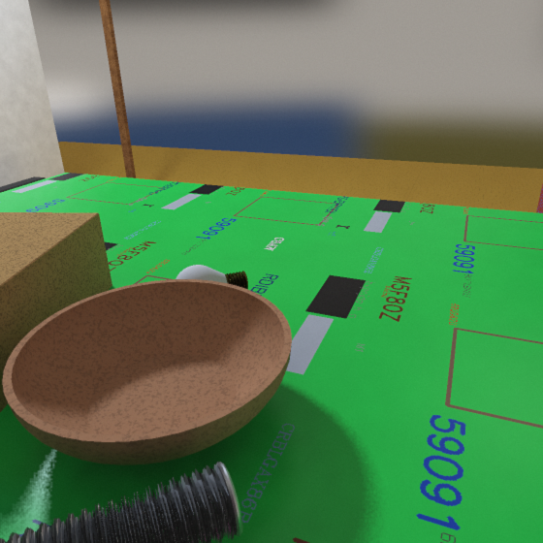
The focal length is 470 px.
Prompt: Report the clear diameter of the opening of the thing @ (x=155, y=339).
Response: 100 millimetres

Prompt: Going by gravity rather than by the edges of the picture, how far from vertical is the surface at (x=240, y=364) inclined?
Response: 54°

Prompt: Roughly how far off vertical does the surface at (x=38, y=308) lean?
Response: 0°

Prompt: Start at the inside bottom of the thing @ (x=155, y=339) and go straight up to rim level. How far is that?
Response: 27 millimetres

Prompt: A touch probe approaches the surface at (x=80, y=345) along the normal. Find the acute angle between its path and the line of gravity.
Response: 50°

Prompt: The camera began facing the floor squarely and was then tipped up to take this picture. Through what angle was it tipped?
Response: 65°

